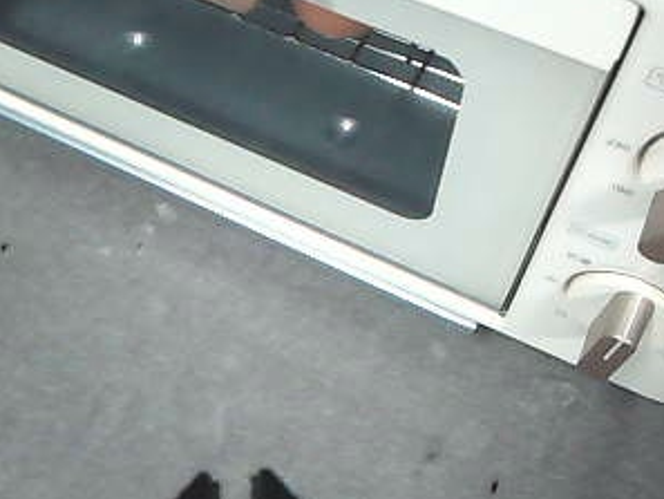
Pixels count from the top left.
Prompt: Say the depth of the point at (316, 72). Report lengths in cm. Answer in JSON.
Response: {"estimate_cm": 41.3}

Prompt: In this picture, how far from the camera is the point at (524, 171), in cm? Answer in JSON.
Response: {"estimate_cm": 29.0}

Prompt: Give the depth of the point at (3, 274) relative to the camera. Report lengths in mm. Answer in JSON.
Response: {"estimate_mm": 405}

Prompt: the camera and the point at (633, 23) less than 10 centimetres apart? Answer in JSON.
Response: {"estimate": false}

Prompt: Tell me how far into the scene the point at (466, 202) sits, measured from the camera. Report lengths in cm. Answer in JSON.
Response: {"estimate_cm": 31.7}

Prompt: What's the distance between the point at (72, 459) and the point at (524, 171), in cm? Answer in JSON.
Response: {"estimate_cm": 19.8}

